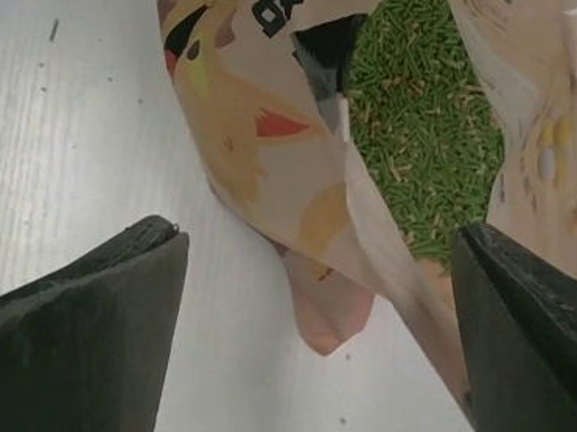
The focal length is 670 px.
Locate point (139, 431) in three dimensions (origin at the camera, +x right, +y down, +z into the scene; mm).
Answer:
(-26, 38, 126)

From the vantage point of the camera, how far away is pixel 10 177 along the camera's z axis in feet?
1.058

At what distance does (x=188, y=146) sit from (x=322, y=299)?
100mm

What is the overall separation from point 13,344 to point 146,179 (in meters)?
0.253

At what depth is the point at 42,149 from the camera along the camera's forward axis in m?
0.326

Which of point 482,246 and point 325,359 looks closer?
point 482,246

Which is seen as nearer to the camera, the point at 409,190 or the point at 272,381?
the point at 409,190

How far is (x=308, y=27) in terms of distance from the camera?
0.159 m

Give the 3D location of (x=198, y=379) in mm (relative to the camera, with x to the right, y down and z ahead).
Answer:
(-42, 76, 326)

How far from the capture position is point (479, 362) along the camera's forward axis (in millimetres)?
129

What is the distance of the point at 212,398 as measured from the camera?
326 mm

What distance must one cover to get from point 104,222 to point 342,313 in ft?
0.401

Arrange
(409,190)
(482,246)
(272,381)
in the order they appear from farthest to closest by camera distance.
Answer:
1. (272,381)
2. (409,190)
3. (482,246)

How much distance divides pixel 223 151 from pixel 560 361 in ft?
0.536

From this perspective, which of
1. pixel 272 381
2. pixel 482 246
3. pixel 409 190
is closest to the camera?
pixel 482 246

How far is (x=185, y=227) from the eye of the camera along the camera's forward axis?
1.089ft

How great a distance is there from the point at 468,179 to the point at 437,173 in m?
0.013

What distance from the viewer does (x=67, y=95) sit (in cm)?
33.0

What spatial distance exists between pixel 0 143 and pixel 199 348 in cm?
13.6

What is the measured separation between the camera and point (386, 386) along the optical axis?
0.338 metres

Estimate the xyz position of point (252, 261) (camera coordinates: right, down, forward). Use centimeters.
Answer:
(-1.7, 2.2, 33.4)

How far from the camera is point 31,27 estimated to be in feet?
1.084
